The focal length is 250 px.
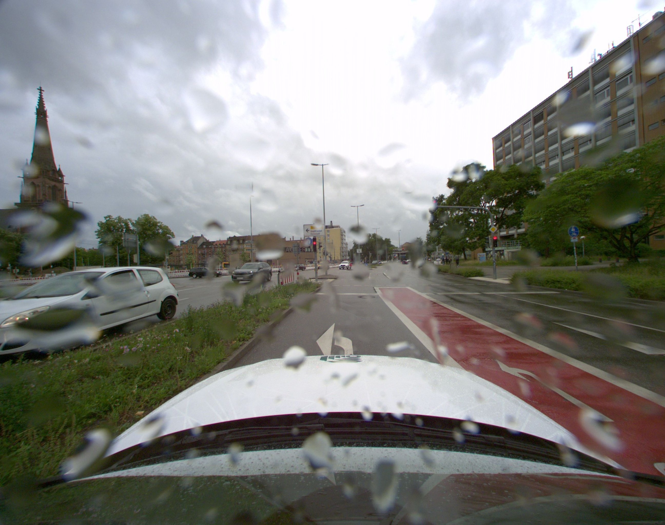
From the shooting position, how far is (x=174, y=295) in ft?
22.8

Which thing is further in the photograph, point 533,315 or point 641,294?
point 641,294

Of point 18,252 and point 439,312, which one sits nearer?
point 439,312

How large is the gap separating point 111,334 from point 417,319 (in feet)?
22.5

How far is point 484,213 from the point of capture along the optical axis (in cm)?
4559

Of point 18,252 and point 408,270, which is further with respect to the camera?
point 18,252

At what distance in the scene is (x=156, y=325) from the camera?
5.32 metres

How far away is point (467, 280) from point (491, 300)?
389 inches

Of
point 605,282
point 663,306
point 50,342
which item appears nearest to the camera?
point 50,342

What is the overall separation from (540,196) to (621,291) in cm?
1349

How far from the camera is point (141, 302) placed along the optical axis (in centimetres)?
587

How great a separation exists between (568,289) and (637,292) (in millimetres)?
2424

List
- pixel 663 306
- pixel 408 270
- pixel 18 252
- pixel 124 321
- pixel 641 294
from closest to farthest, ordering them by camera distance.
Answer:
pixel 124 321, pixel 663 306, pixel 641 294, pixel 408 270, pixel 18 252

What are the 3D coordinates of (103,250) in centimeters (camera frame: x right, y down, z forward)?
(-7452, -339, 7932)

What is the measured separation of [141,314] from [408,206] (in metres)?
17.1

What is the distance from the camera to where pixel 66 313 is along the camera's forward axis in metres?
4.64

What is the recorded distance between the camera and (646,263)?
54.9 ft

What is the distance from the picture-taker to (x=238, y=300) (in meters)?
7.93

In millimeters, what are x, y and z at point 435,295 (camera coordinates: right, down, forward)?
(4310, 1481, 10910)

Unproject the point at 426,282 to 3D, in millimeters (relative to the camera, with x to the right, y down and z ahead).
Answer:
(6178, 1477, 17139)

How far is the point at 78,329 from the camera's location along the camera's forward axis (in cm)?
469

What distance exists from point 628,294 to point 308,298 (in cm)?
1165

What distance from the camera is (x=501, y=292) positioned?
11245mm
